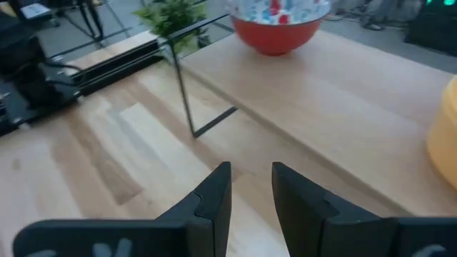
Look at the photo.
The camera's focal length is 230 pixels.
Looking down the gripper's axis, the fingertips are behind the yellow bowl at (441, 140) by 0.05 metres.
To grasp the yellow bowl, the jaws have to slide right.
